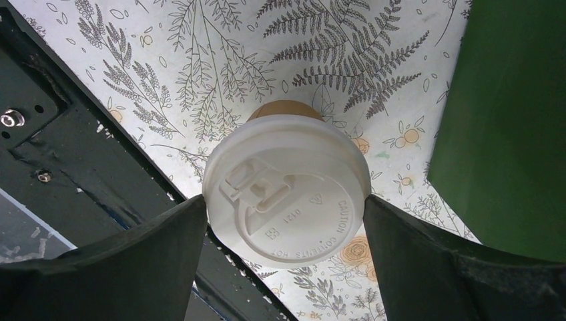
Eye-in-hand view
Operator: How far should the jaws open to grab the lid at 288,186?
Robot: approx. 7.9cm
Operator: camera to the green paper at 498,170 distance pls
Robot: approx. 16.8cm
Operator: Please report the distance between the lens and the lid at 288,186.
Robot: approx. 13.6cm
